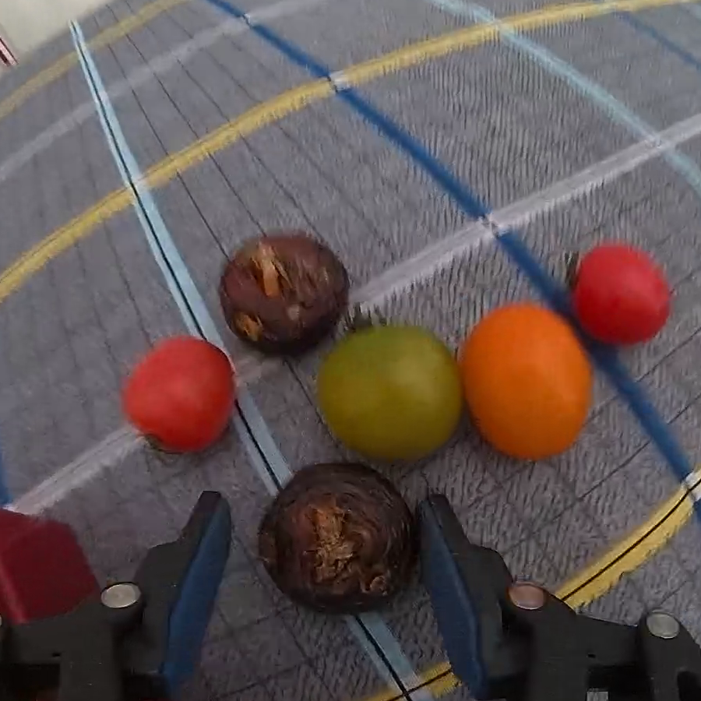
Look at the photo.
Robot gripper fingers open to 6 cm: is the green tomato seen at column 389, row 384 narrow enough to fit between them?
yes
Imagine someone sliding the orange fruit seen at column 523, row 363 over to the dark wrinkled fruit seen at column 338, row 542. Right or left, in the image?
left
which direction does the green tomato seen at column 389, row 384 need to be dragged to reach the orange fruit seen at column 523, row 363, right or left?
right
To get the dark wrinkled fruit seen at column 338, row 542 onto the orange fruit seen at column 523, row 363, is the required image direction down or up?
up
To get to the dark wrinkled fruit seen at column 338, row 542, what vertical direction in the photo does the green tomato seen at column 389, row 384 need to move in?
down
